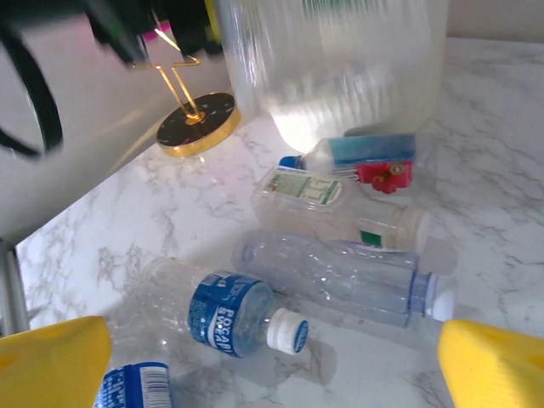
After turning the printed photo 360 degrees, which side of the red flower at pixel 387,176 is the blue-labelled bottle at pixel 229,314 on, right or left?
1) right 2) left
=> 2)
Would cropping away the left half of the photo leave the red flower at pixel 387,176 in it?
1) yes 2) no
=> 1)
